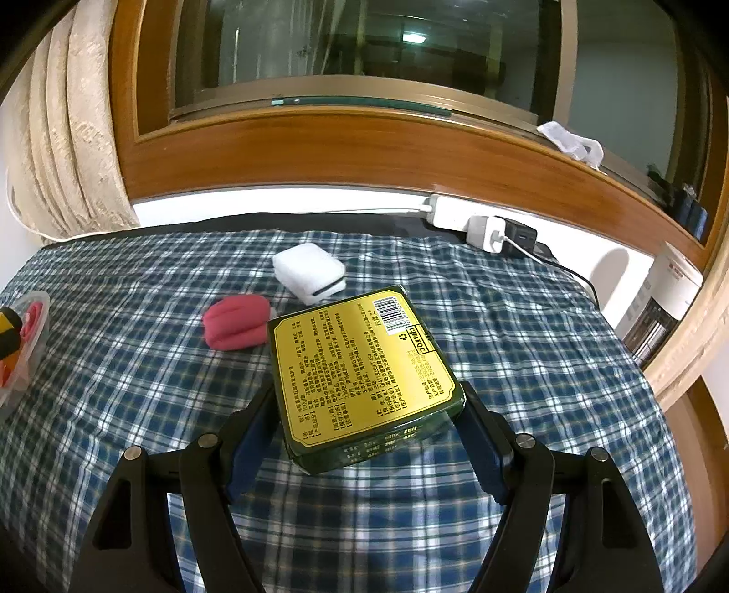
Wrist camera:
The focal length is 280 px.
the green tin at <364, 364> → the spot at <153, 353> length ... 20 cm
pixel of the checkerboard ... Checkerboard not visible
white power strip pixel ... <449, 215>
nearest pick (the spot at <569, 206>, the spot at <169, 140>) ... The spot at <169, 140>
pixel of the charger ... <489, 231>
